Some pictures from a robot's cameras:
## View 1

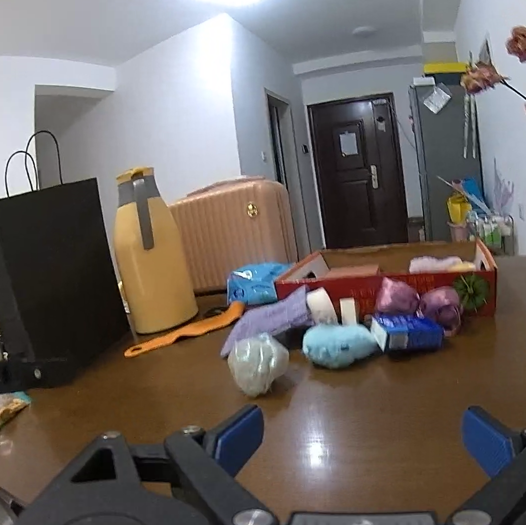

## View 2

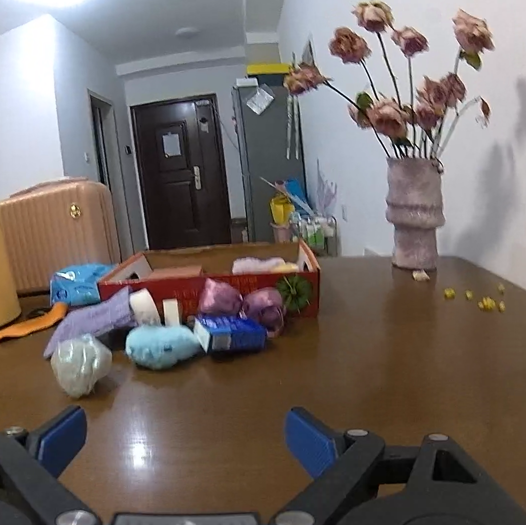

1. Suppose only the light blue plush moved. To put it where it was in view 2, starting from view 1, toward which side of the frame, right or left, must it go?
left
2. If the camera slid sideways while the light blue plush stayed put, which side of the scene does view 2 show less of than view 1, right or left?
left
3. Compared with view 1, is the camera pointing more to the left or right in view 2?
right
